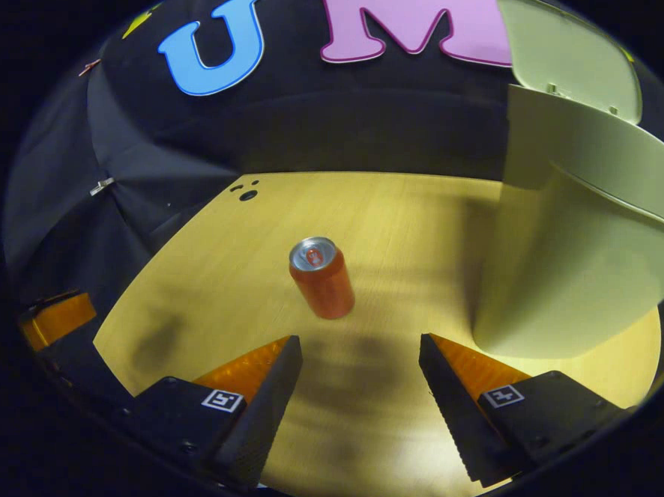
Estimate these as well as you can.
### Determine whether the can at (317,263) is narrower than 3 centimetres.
No.

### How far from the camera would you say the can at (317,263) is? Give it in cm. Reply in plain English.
From where the picture was taken, the can at (317,263) is about 24.6 centimetres away.

